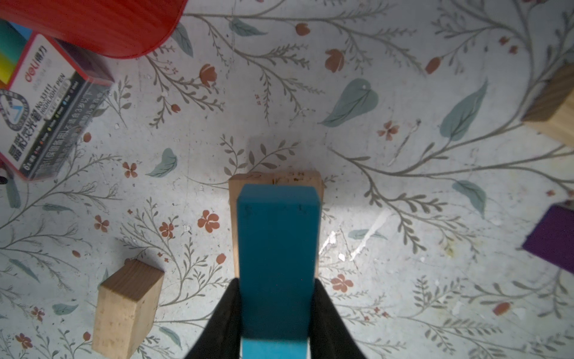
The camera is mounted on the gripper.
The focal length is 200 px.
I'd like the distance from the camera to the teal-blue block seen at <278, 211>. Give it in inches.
Roughly 2.7 in.
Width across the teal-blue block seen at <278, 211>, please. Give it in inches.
Roughly 1.1 in.
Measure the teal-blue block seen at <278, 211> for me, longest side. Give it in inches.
Roughly 2.4 in.
